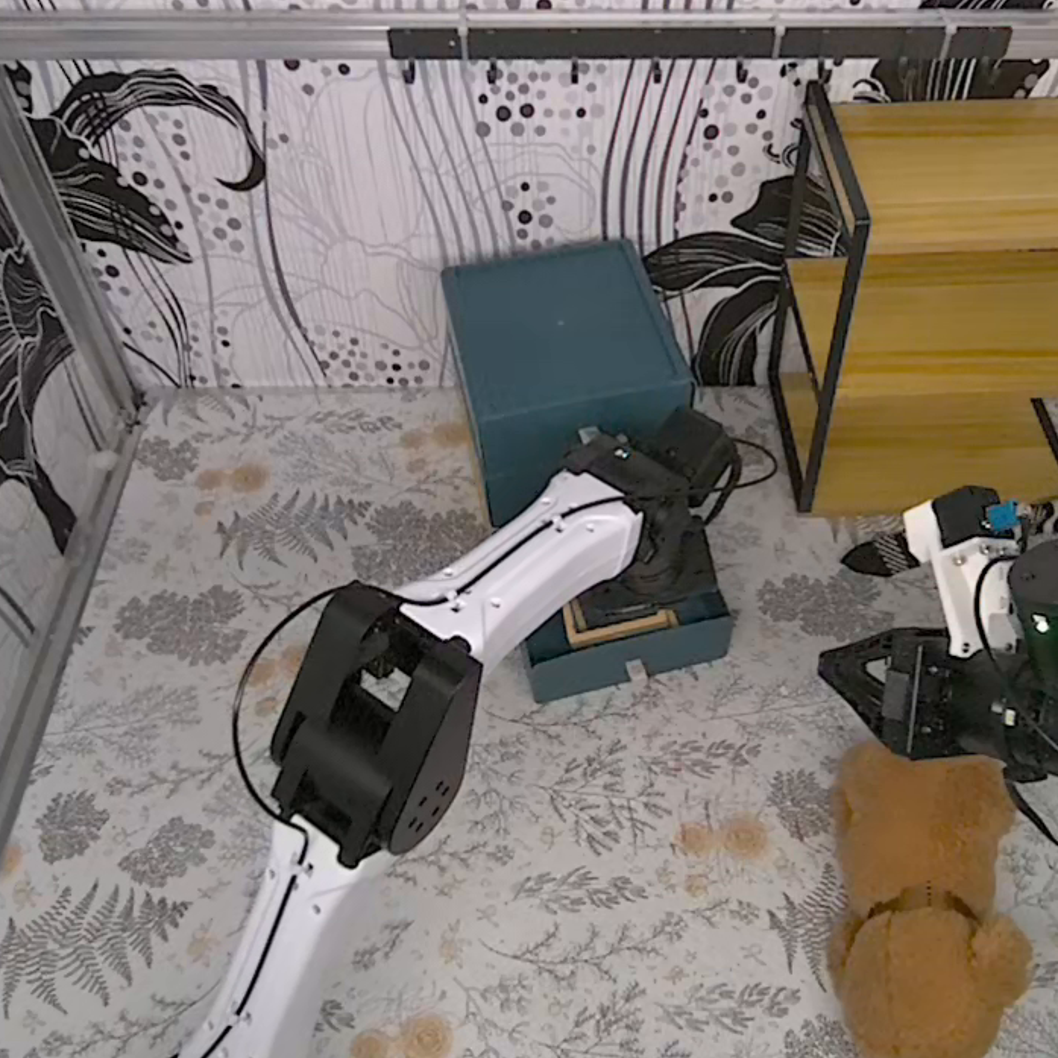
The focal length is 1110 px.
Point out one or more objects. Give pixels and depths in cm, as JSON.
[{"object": "wooden black-framed shelf rack", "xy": [916, 349], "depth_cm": 101.6}, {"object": "brown teddy bear plush", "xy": [926, 961], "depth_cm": 75.6}]
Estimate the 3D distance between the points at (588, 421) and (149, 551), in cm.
48.4
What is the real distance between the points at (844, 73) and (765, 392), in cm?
36.0
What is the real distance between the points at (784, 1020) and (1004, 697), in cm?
39.1
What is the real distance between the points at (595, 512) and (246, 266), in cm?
63.0
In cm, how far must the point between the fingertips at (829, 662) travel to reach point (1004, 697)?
13.8
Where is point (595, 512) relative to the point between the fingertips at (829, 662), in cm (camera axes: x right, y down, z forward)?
-14.5, -9.3, 0.6
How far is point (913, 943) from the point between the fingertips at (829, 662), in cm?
23.2
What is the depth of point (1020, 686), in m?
0.559
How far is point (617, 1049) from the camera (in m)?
0.812
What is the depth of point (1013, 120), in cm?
101.3
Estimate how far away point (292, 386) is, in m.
1.267
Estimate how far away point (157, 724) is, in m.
0.982
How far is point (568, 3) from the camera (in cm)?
94.2
